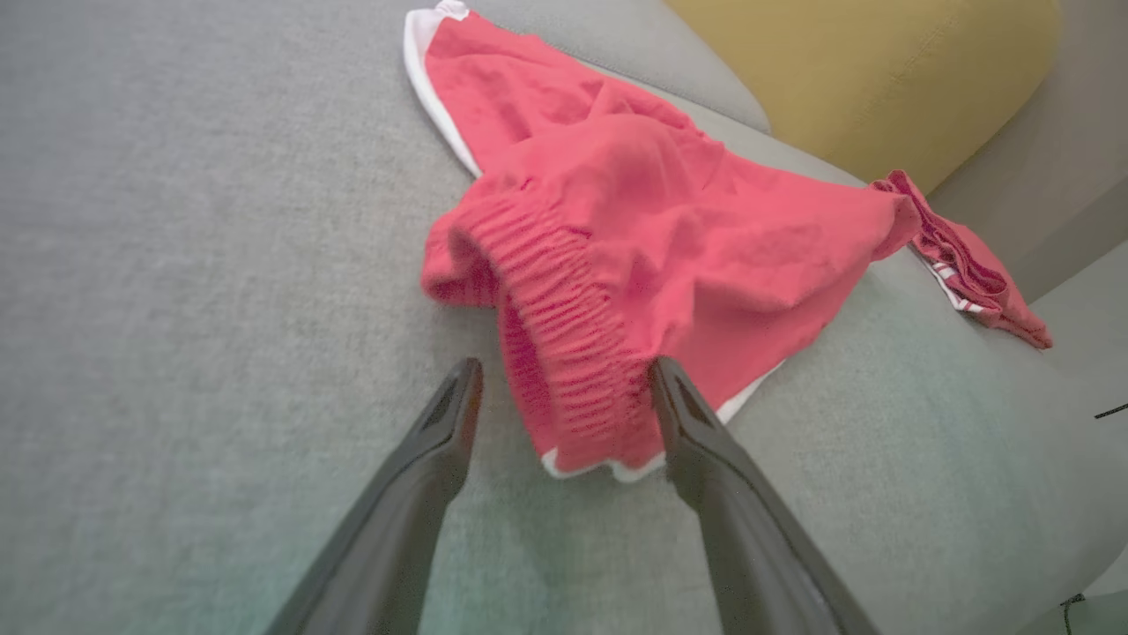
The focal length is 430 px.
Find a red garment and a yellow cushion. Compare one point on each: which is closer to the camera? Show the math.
Red garment: at (976, 276), depth ≈ 35.0 cm
Yellow cushion: at (891, 80), depth ≈ 60.2 cm
Depths: 35.0 < 60.2
Closer to the camera: red garment
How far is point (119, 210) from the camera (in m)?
0.118
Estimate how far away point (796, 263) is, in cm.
19.2
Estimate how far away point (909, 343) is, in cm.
26.7
